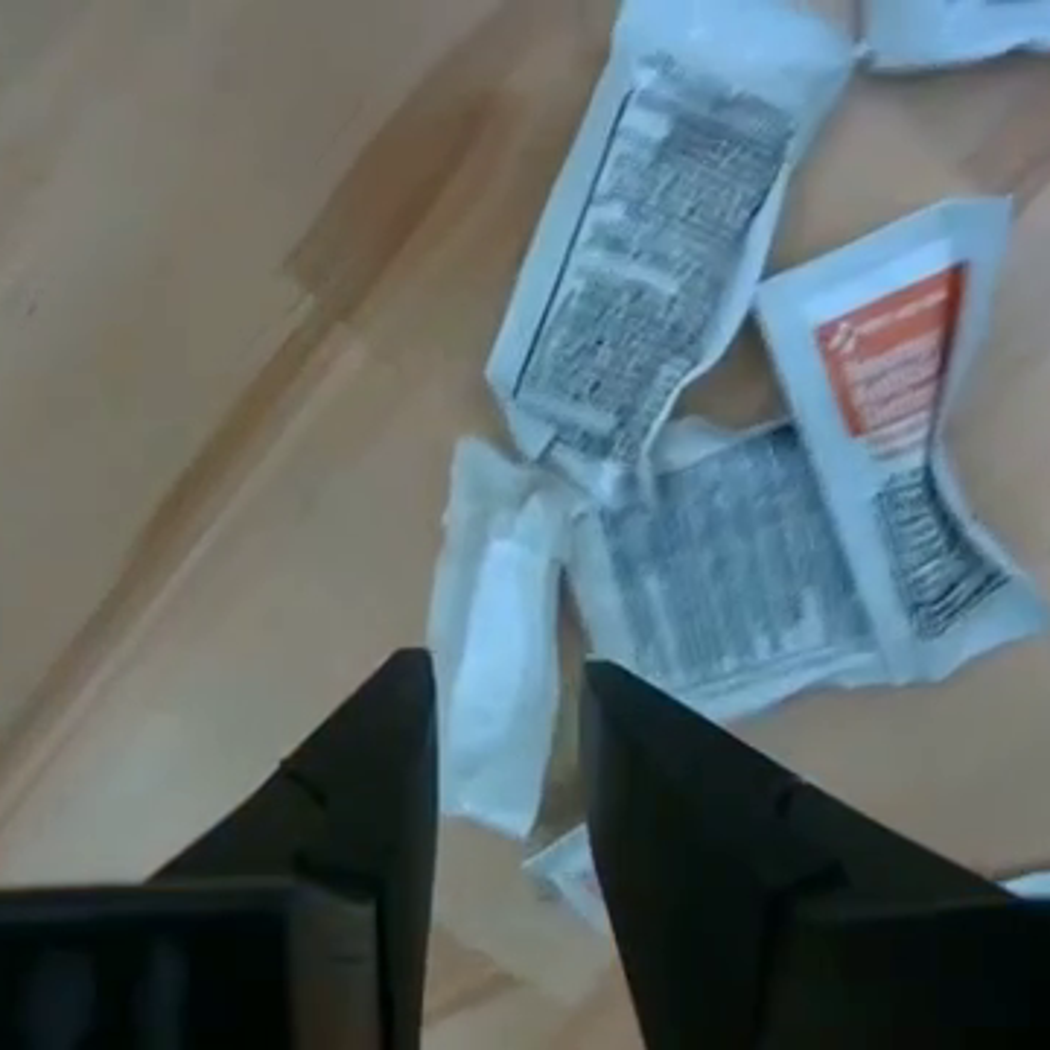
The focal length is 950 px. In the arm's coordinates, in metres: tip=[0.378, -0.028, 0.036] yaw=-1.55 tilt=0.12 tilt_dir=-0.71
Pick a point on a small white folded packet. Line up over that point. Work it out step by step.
Small white folded packet: at (506, 631)
Spot straight below the gripper: (490, 628)
Gap right in the picture ≈ 0.002 m
Gap up in the picture ≈ 0.000 m
Picture right, in the arm's axes = (cos(yaw), sin(yaw)) = (cos(-1.55), sin(-1.55)) = (0.021, -1.000)
Picture up, in the arm's axes = (-sin(yaw), cos(yaw)) = (1.000, 0.021)
Move = gap right × picture right + gap up × picture up = 0.002 × (0.021, -1.000) + 0.000 × (1.000, 0.021) = (0.000, -0.002) m
Goal = tip + move = (0.378, -0.028) + (0.000, -0.002) = (0.378, -0.030) m
Length of the move = √(0.000² + (-0.002)²) = 0.002 m
Lined up before moving (within 0.02 m)? 0.002 < 0.02, so yes
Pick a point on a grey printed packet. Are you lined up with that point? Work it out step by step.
Grey printed packet: at (739, 564)
Spot straight below the gripper: (490, 628)
Gap right in the picture ≈ 0.034 m
Gap up in the picture ≈ 0.009 m
Picture right, in the arm's axes = (cos(yaw), sin(yaw)) = (cos(-1.55), sin(-1.55)) = (0.021, -1.000)
Picture up, in the arm's axes = (-sin(yaw), cos(yaw)) = (1.000, 0.021)
Move = gap right × picture right + gap up × picture up = 0.034 × (0.021, -1.000) + 0.009 × (1.000, 0.021) = (0.010, -0.034) m
Goal = tip + move = (0.378, -0.028) + (0.010, -0.034) = (0.388, -0.062) m
Length of the move = √(0.010² + (-0.034)²) = 0.035 m
Lined up (within 0.02 m)? 0.035 ≥ 0.02, so no
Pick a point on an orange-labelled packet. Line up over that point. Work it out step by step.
Orange-labelled packet: at (899, 409)
Spot straight below the gripper: (490, 628)
Gap right in the picture ≈ 0.054 m
Gap up in the picture ≈ 0.031 m
Picture right, in the arm's axes = (cos(yaw), sin(yaw)) = (cos(-1.55), sin(-1.55)) = (0.021, -1.000)
Picture up, in the arm's axes = (-sin(yaw), cos(yaw)) = (1.000, 0.021)
Move = gap right × picture right + gap up × picture up = 0.054 × (0.021, -1.000) + 0.031 × (1.000, 0.021) = (0.032, -0.053) m
Goal = tip + move = (0.378, -0.028) + (0.032, -0.053) = (0.410, -0.081) m
Length of the move = √(0.032² + (-0.053)²) = 0.062 m
Lined up before moving (within 0.02 m)? 0.062 ≥ 0.02, so no
